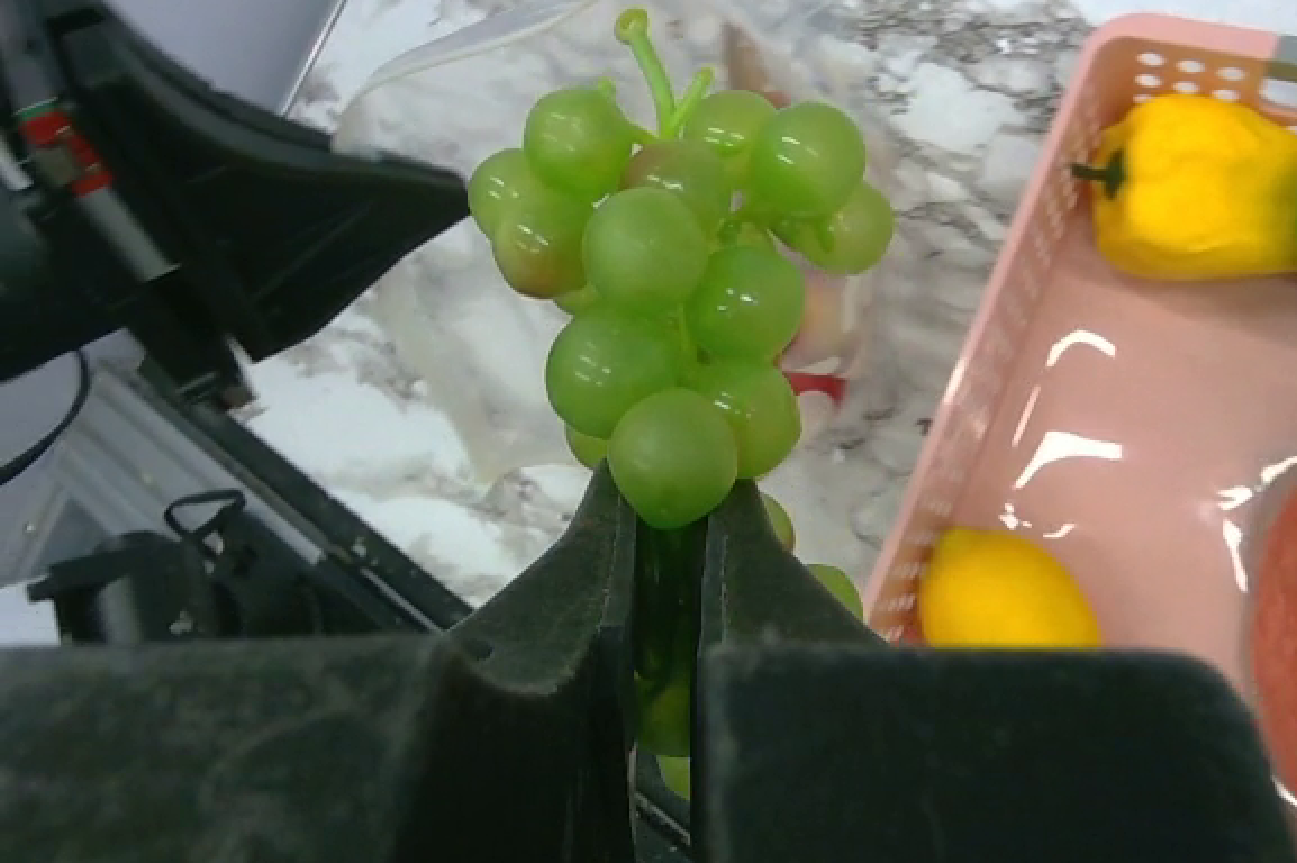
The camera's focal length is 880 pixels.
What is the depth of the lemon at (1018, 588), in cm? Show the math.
True size ≈ 6.1 cm
Endpoints: (920, 586), (1080, 590)
Size in the image = √((1080 - 920)² + (590 - 586)²) = 160 px
Depth = focal length × true size / size in the image = 880 × 6.1 / 160 = 33.5 cm
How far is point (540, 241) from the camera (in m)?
0.141
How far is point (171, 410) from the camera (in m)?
0.631
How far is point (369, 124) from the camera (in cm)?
25.7
